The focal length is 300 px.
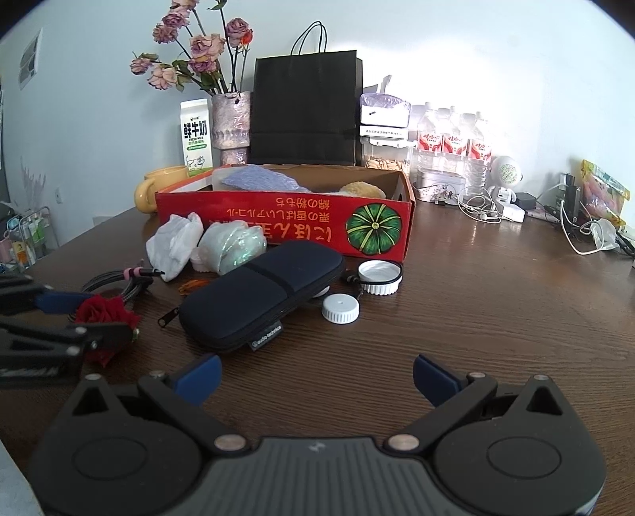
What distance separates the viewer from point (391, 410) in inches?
6.32

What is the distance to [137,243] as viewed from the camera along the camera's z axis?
14.90 inches

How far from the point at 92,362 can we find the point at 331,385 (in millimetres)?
184

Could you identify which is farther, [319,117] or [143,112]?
[143,112]

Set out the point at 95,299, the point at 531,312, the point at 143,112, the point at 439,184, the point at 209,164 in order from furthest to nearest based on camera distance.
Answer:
the point at 143,112, the point at 209,164, the point at 439,184, the point at 531,312, the point at 95,299

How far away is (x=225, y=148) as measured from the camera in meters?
0.657

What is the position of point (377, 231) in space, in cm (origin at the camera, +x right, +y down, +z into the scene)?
(6.3, -5.9, 30.8)

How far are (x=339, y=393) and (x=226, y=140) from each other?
2.231ft

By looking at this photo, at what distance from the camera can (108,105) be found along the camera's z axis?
786 mm

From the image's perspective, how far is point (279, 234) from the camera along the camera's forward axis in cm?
33.6

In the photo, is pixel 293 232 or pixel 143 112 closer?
pixel 293 232

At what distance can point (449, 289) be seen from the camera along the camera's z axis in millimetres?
279

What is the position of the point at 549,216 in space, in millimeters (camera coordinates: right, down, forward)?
(582, -175, 560)

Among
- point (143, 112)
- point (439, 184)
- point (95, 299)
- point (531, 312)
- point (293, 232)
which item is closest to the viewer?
point (95, 299)

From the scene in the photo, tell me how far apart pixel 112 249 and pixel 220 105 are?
0.458 meters

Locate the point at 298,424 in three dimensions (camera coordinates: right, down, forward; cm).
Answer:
(-1.1, 7.7, 15.3)

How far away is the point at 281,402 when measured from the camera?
16.5 cm

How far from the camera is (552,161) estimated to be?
0.540 m

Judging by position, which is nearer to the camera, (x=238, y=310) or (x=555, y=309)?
(x=238, y=310)

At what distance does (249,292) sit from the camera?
21.4 cm

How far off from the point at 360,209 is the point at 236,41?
0.536 metres

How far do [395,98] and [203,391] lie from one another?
611mm

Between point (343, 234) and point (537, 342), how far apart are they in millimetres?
227
